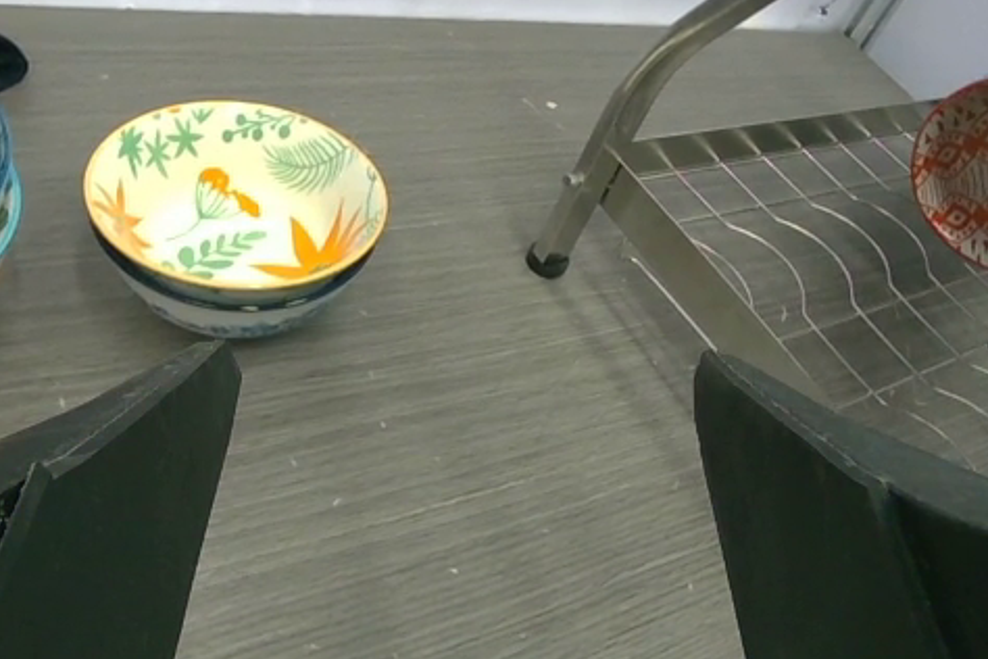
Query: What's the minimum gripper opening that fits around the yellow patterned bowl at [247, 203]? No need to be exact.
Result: Probably around 12 centimetres.
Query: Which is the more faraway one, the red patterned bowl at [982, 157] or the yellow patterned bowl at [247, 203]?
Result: That would be the red patterned bowl.
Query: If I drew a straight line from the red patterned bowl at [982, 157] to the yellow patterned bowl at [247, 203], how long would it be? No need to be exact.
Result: My estimate is 42 centimetres.
